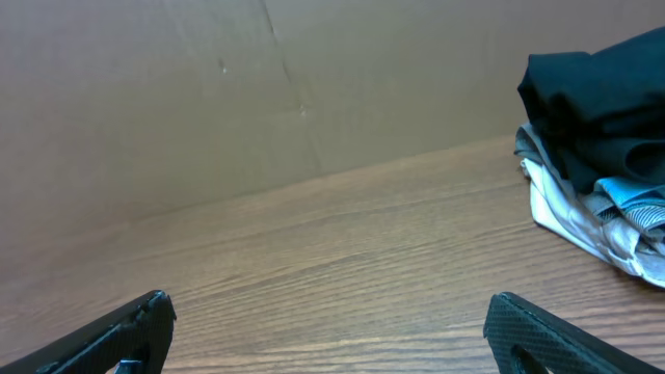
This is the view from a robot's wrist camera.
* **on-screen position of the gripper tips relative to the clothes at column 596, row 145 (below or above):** Below.
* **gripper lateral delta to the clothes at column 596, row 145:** 20.5 cm right.
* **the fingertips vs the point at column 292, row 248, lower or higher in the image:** Lower.
